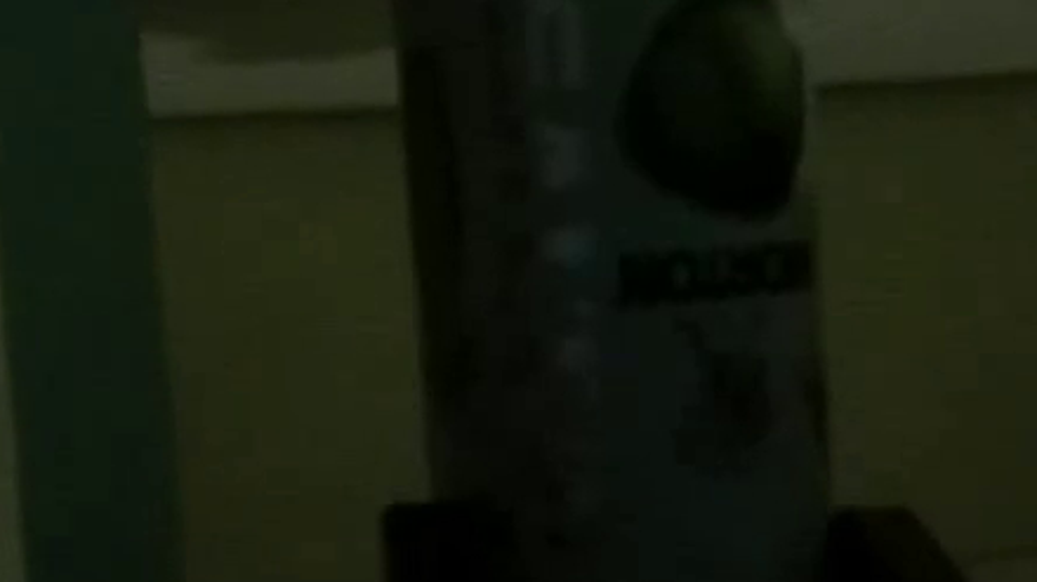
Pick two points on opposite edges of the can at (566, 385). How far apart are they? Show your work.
True span ≈ 3.6 cm
Edges: (427, 392), (820, 375)
Apparent span = sqrt((820 - 427)^2 + (392 - 375)^2) = 393 px
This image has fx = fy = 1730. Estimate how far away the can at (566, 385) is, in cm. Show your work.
Depth = focal length * true span / apparent span = 1730 * 3.6 / 393 = 15.8 cm
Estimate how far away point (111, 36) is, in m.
0.143
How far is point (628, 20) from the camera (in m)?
0.151
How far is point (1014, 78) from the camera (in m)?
0.594
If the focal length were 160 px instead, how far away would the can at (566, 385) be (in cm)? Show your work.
Depth = focal length * true span / apparent span = 160 * 3.6 / 393 = 1.5 cm
